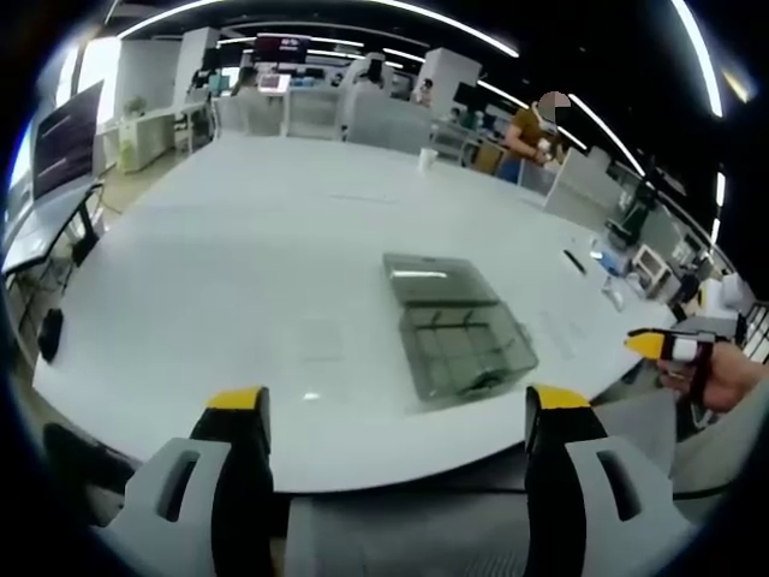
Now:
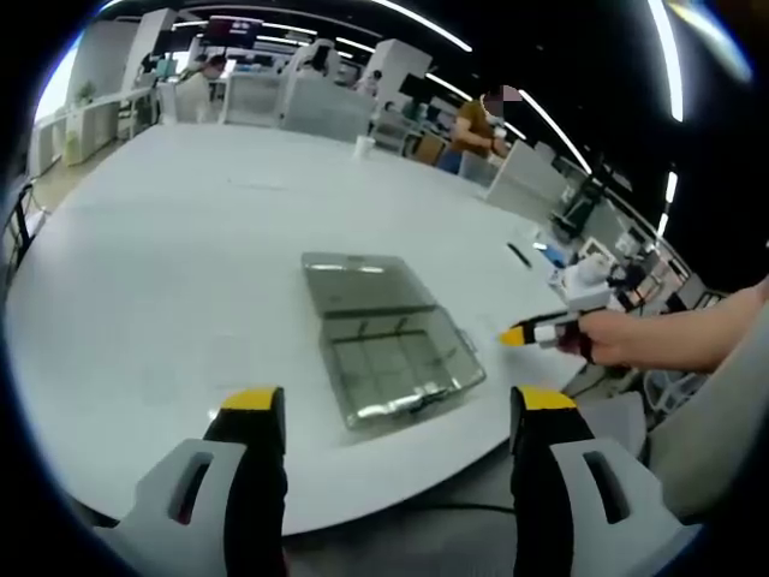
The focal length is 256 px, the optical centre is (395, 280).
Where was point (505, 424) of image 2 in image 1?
hidden
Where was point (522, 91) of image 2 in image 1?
[572, 96]
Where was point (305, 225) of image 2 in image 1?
[382, 230]
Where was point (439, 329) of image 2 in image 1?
[500, 323]
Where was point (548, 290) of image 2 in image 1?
[601, 296]
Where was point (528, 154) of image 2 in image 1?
[582, 161]
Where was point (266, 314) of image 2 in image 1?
[352, 303]
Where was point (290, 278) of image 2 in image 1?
[372, 273]
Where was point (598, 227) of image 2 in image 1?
[654, 234]
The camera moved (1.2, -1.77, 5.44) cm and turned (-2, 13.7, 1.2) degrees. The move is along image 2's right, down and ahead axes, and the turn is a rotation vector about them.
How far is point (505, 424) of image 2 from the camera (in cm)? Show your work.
Same point in image 1: hidden, so can't triangulate
Depth ≈ 27.8 cm
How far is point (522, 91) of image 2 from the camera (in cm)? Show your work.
Same point in image 1: (572, 96)
Lens distortion: too large to triangulate
Depth ≈ 332.7 cm
